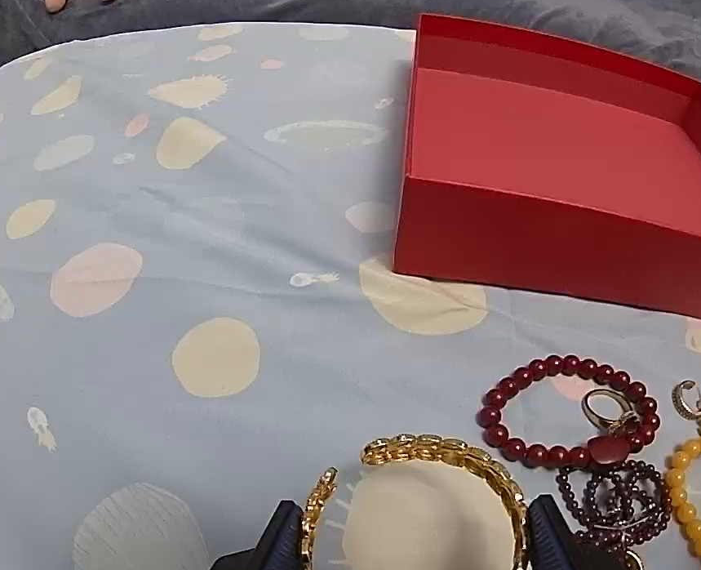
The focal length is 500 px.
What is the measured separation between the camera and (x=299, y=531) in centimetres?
10.9

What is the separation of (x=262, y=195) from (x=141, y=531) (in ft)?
0.542

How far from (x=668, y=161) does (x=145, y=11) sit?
90.6 cm

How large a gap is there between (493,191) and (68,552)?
19.2 centimetres

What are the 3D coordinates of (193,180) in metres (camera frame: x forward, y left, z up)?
(0.258, 0.084, 0.058)

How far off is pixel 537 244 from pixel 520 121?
16.9 cm

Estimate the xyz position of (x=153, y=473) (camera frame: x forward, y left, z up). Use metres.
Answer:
(0.151, 0.068, -0.060)

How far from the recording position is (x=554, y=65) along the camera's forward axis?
349 millimetres

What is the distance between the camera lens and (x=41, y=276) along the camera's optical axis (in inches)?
8.44

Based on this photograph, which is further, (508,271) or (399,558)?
(508,271)

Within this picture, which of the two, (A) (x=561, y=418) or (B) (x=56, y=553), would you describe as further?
(A) (x=561, y=418)

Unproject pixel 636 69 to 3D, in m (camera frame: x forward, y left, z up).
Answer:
(0.334, -0.220, 0.186)

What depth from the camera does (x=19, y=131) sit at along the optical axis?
329 mm

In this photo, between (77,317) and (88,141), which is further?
(88,141)

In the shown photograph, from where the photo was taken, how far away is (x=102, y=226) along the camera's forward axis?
0.237 meters

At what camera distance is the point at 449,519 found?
14.2 cm

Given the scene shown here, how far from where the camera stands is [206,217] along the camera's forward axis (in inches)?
9.35

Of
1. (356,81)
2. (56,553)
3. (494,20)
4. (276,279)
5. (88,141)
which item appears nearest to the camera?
(56,553)

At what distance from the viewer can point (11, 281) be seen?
21.2 cm

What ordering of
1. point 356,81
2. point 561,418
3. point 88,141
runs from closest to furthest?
point 561,418 < point 88,141 < point 356,81

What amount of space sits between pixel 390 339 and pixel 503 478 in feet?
0.262

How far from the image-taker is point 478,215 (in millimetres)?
183

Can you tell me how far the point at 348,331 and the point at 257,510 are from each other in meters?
0.077
